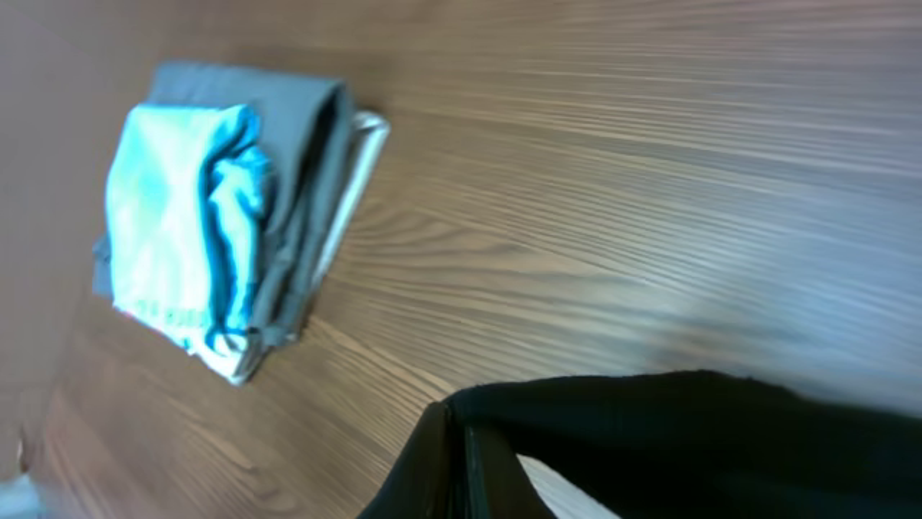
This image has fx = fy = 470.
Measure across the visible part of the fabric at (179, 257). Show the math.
Actual size ≈ 21.4 cm
Edges: (173, 340), (192, 109)
Size in the image = √((192 - 173)² + (340 - 109)²) = 232 px
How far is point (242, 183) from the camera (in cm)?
37.6
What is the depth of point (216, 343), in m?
0.395
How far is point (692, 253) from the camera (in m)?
0.290
